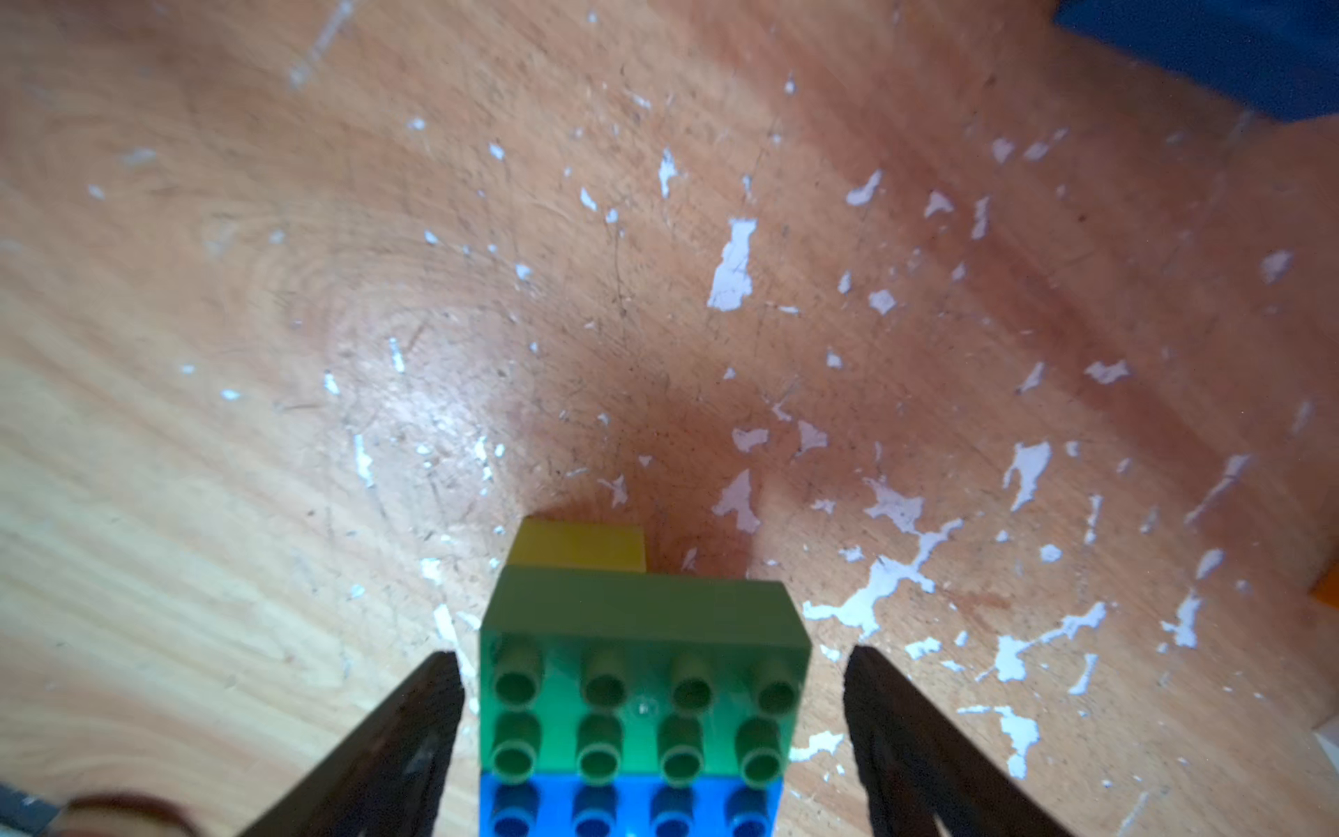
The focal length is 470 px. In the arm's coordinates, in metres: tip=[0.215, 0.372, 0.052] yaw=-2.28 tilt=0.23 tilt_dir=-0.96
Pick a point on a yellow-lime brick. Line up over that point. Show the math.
Yellow-lime brick: at (581, 545)
Going straight down, the gripper lands at: (659, 677)
Gap right in the picture ~ -0.019 m
Gap up in the picture ~ 0.016 m
Picture right, in the arm's axes = (cos(yaw), sin(yaw)) = (cos(-2.28), sin(-2.28)) = (-0.651, -0.759)
Picture up, in the arm's axes = (-sin(yaw), cos(yaw)) = (0.759, -0.651)
Move = gap right * picture right + gap up * picture up = -0.019 * (-0.651, -0.759) + 0.016 * (0.759, -0.651) = (0.025, 0.004) m
Goal = tip + move = (0.215, 0.372) + (0.025, 0.004) = (0.240, 0.376) m
Distance to move = sqrt(0.025**2 + 0.004**2) = 0.025 m
Already lined up (within 0.02 m)? 0.025 >= 0.02, so no
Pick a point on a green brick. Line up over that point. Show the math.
Green brick: at (644, 695)
Going straight down, the gripper lands at: (659, 677)
Gap right in the picture ~ -0.003 m
Gap up in the picture ~ 0.002 m
Picture right, in the arm's axes = (cos(yaw), sin(yaw)) = (cos(-2.28), sin(-2.28)) = (-0.651, -0.759)
Picture up, in the arm's axes = (-sin(yaw), cos(yaw)) = (0.759, -0.651)
Move = gap right * picture right + gap up * picture up = -0.003 * (-0.651, -0.759) + 0.002 * (0.759, -0.651) = (0.003, 0.001) m
Goal = tip + move = (0.215, 0.372) + (0.003, 0.001) = (0.218, 0.373) m
Distance to move = sqrt(0.003**2 + 0.001**2) = 0.003 m
Already lined up (within 0.02 m)? 0.003 < 0.02, so yes
